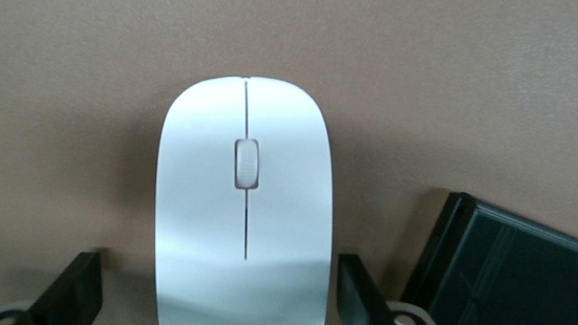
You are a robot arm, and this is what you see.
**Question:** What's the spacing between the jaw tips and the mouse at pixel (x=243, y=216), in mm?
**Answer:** roughly 46 mm

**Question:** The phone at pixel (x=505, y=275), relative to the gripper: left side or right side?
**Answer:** right

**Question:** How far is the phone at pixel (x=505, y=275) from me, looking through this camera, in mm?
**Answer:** roughly 148 mm

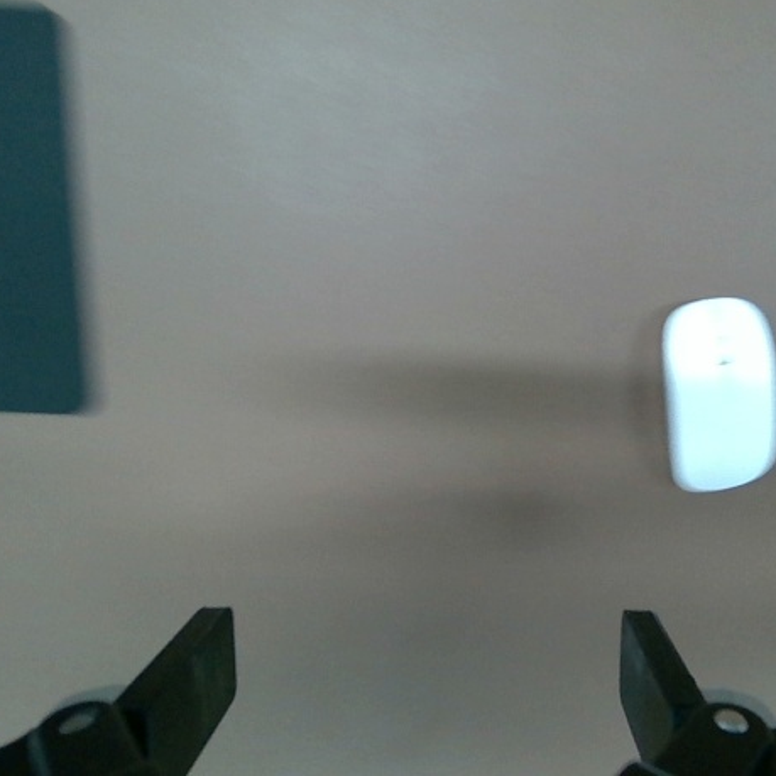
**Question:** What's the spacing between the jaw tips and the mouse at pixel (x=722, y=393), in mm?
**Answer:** roughly 248 mm

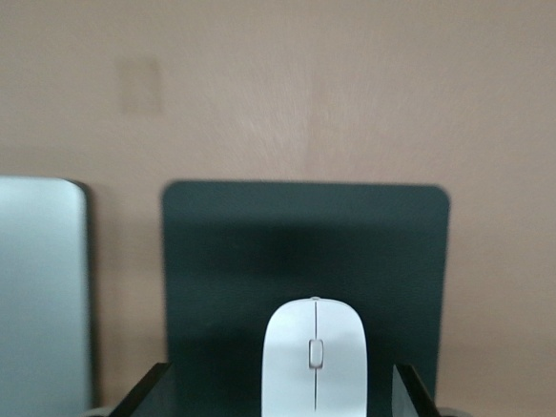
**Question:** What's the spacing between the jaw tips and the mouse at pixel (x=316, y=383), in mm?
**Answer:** roughly 49 mm

